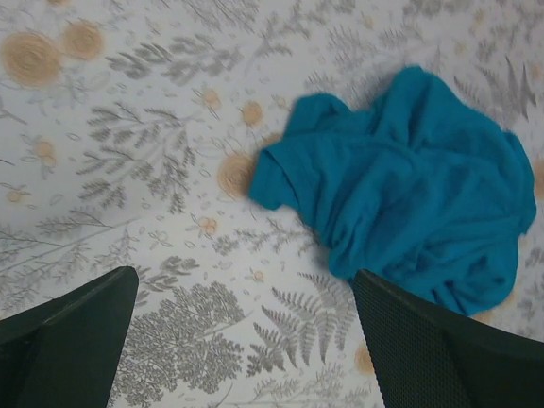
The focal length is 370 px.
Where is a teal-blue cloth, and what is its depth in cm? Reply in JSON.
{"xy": [414, 186], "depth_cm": 31.7}
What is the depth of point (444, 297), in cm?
37.2
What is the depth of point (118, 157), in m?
0.298
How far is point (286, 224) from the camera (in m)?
0.346
